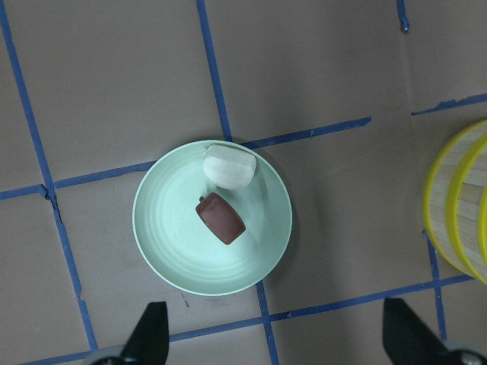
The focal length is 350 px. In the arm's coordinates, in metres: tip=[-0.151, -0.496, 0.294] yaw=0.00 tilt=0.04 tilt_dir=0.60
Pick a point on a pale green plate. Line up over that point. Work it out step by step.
Pale green plate: pixel (178, 246)
Spot straight below the gripper: (249, 206)
Gap right in the picture ≈ -0.095 m
Gap up in the picture ≈ -0.051 m
Picture right, in the arm's axes = (cos(yaw), sin(yaw)) = (cos(0.00), sin(0.00)) = (1.000, 0.000)
Picture up, in the arm's axes = (-sin(yaw), cos(yaw)) = (0.000, 1.000)
Move = gap right × picture right + gap up × picture up = -0.095 × (1.000, 0.000) + (-0.051) × (0.000, 1.000) = (-0.095, -0.051) m
Target = tip + move = (-0.151, -0.496) + (-0.095, -0.051) = (-0.246, -0.547) m
Distance to move = √((-0.095)² + (-0.051)²) = 0.108 m
Lined up already (within 0.02 m)? 0.108 ≥ 0.02, so no
